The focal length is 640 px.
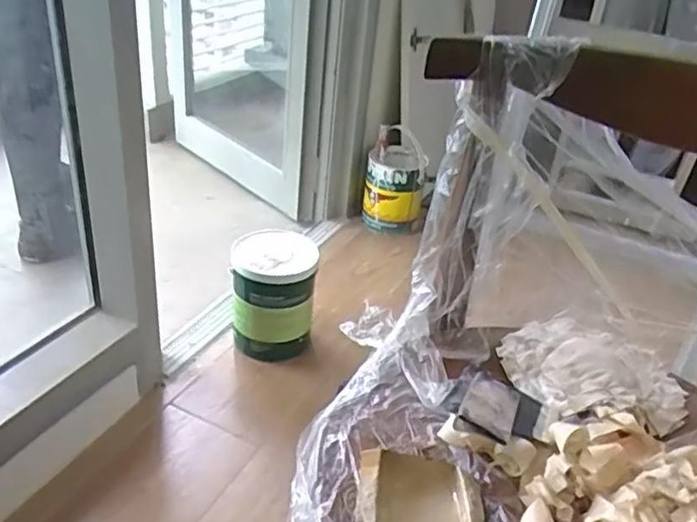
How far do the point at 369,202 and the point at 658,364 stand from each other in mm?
1153

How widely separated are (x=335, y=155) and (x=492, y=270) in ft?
4.226

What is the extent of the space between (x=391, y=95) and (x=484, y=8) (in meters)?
0.427

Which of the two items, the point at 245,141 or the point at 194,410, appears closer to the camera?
the point at 194,410

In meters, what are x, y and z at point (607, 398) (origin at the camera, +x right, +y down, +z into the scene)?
(0.249, 0.132, 0.624)

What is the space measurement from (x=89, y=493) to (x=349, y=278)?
2.539ft

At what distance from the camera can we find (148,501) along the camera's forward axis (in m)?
1.051

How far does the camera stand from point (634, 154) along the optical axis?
215.8 cm

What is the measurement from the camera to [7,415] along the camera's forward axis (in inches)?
36.83

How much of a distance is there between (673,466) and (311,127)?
5.027 feet

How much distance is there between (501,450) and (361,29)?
1394 mm

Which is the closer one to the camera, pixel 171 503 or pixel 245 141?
pixel 171 503

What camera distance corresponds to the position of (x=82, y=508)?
3.422 ft

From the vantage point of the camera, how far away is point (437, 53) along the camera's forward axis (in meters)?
0.591

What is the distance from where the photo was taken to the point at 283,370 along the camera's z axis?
1342 mm

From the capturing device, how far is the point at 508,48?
0.591 metres

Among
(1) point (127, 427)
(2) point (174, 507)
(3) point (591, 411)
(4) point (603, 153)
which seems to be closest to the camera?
(3) point (591, 411)

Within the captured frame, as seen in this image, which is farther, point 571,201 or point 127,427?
point 571,201

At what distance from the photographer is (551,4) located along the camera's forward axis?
0.893 meters

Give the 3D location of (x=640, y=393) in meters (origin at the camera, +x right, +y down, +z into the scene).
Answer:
(0.296, 0.134, 0.657)

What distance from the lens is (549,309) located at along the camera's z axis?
782 mm

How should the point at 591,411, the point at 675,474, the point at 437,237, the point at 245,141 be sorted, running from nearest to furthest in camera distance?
the point at 675,474, the point at 591,411, the point at 437,237, the point at 245,141

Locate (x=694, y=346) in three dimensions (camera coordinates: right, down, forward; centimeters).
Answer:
(47.7, 11.8, 89.4)
